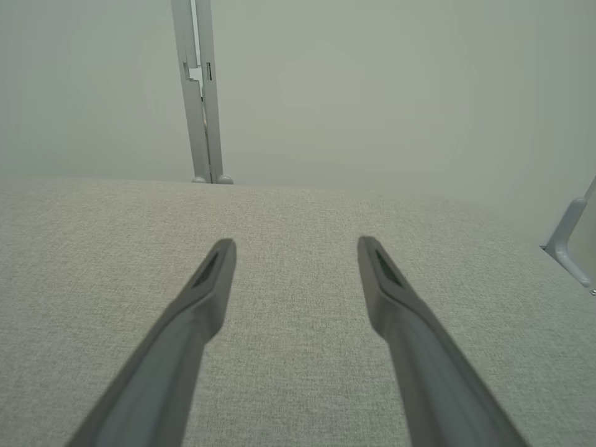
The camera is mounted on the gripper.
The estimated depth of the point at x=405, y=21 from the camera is twenty-four inches.
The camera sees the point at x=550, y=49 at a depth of twenty-five inches.
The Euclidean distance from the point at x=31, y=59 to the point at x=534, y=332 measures thirty-eight inches.
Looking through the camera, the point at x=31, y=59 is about twenty-five inches away.
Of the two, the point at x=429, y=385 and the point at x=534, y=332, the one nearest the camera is the point at x=429, y=385.
